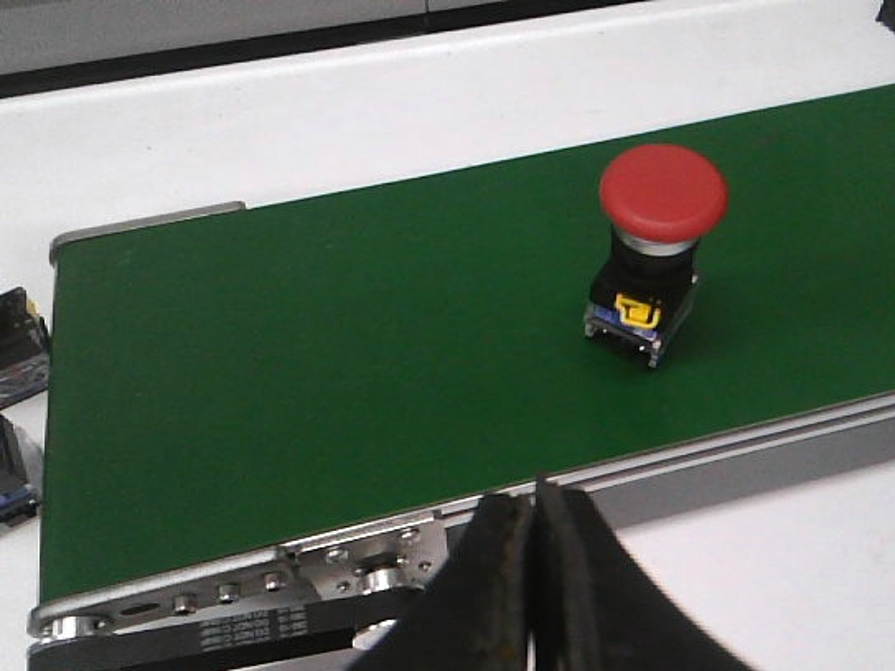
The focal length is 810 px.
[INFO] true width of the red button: 1.4 in.
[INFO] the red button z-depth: 9.0 in.
